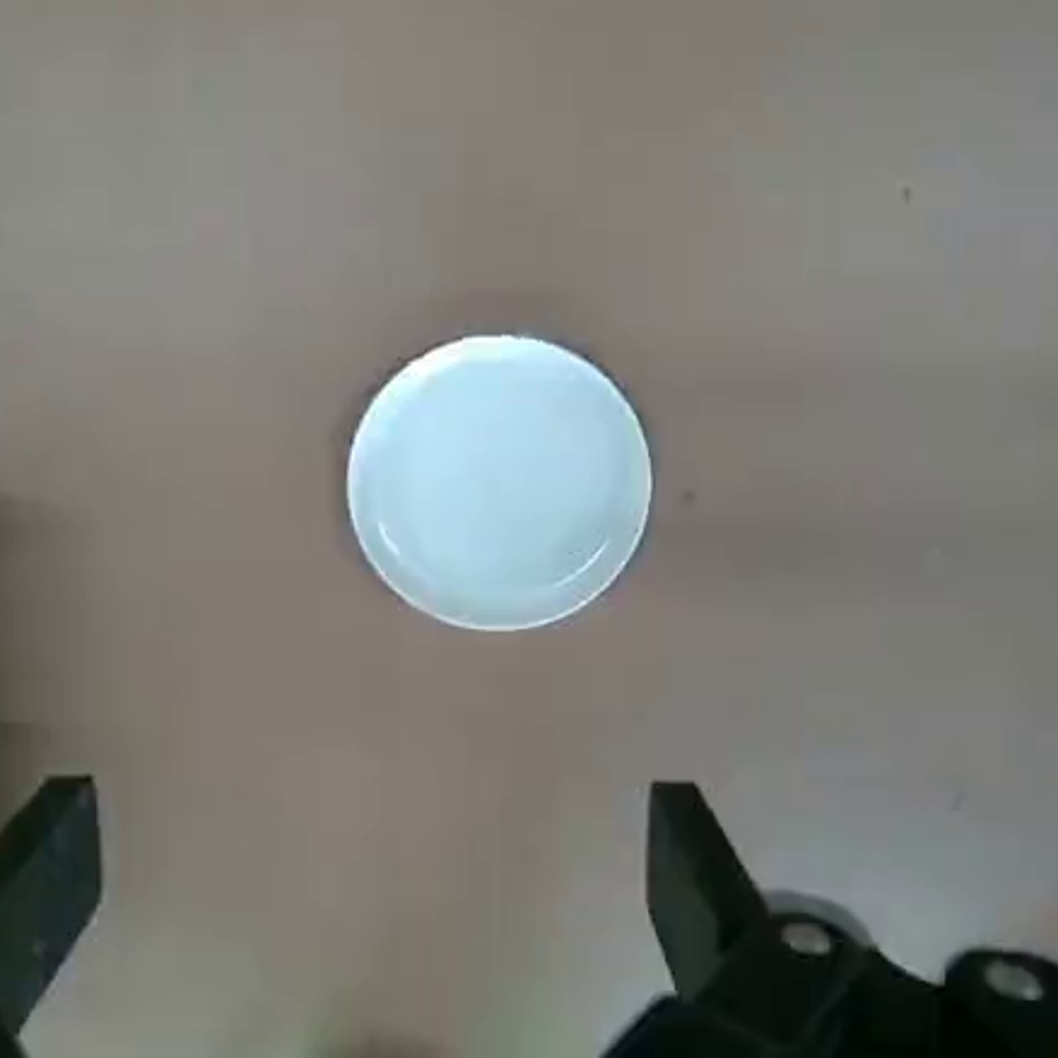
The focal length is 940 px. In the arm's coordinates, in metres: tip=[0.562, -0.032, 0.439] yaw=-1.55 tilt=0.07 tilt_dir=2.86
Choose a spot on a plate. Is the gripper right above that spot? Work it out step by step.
Plate: at (502, 480)
Going straight down, the gripper lands at: (441, 440)
Error right in the image ≈ 0.037 m
Error up in the image ≈ -0.025 m
Image right, in the arm's axes = (cos(yaw), sin(yaw)) = (cos(-1.55), sin(-1.55)) = (0.021, -1.000)
Image up, in the arm's axes = (-sin(yaw), cos(yaw)) = (1.000, 0.021)
Move = error right × image right + error up × image up = 0.037 × (0.021, -1.000) + (-0.025) × (1.000, 0.021) = (-0.024, -0.038) m
Goal = tip + move = (0.562, -0.032) + (-0.024, -0.038) = (0.538, -0.070) m
Length of the move = √((-0.024)² + (-0.038)²) = 0.045 m
Lined up (within 0.02 m)? 0.045 ≥ 0.02, so no
